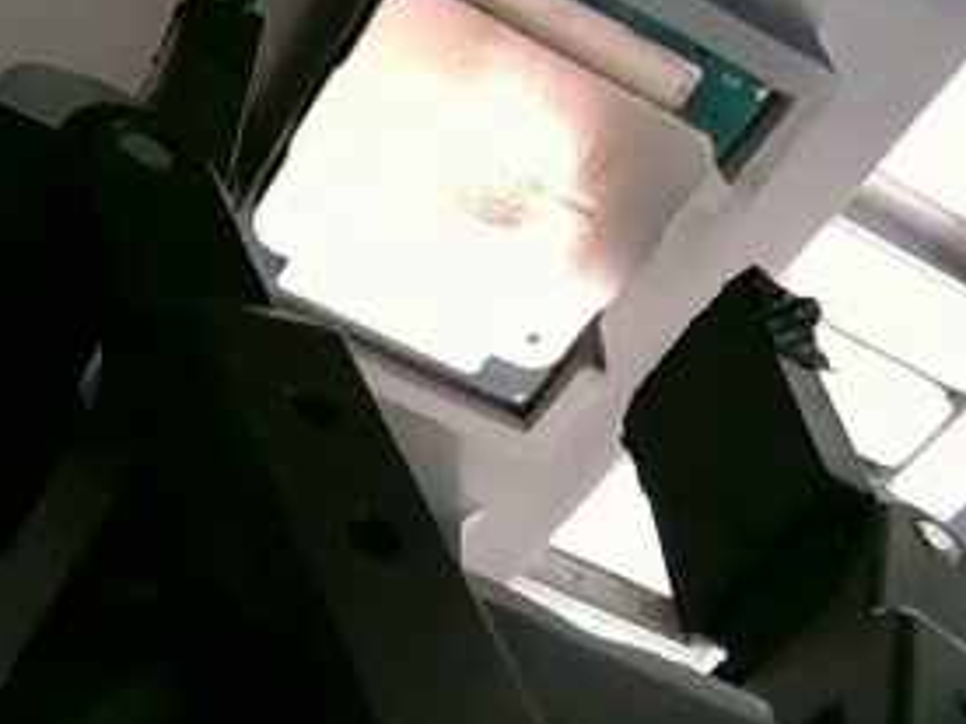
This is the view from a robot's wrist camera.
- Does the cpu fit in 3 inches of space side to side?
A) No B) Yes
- B)
